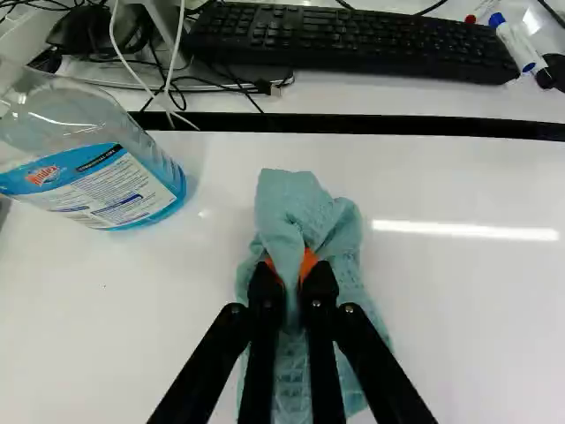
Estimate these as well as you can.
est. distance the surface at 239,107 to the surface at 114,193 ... 18.6 centimetres
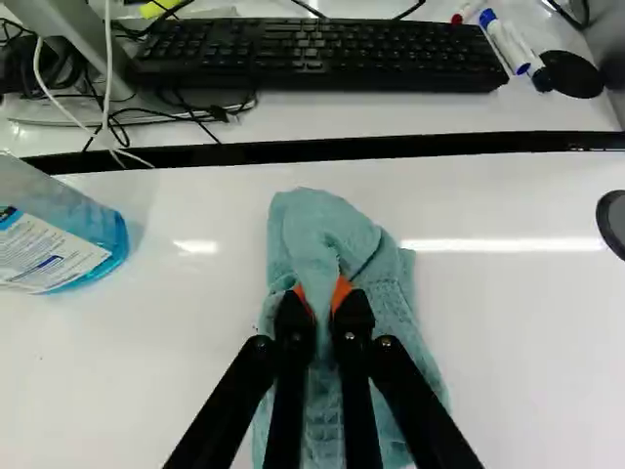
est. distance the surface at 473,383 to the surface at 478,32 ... 40.4 centimetres
